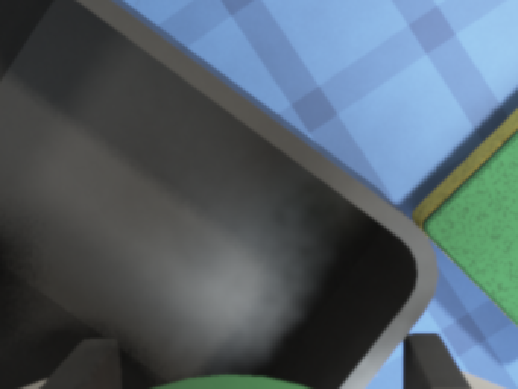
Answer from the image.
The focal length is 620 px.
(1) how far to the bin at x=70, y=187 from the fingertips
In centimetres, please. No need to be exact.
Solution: 10 cm
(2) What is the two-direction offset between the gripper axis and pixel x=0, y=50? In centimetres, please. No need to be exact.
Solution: 8 cm left, then 8 cm up
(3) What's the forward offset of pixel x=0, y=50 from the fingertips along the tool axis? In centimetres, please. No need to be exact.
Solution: 6 cm
